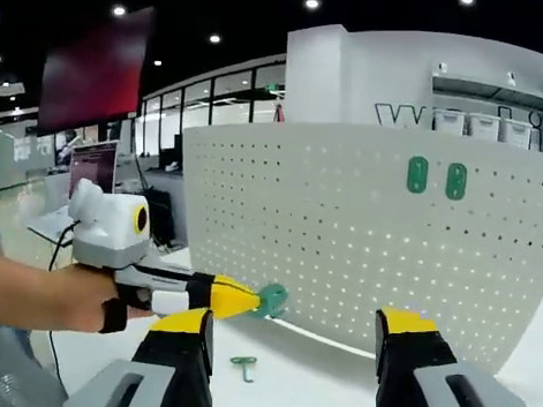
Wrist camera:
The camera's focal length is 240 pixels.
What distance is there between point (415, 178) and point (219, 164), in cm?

Around 34.0 centimetres, point to point.

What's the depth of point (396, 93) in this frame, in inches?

Roughly 86.9 inches.

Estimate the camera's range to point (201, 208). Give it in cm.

It's about 51.8 centimetres away.

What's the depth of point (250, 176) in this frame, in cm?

About 41.4 centimetres.

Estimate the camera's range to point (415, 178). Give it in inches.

Depth: 10.1 inches.

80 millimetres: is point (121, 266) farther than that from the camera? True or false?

true

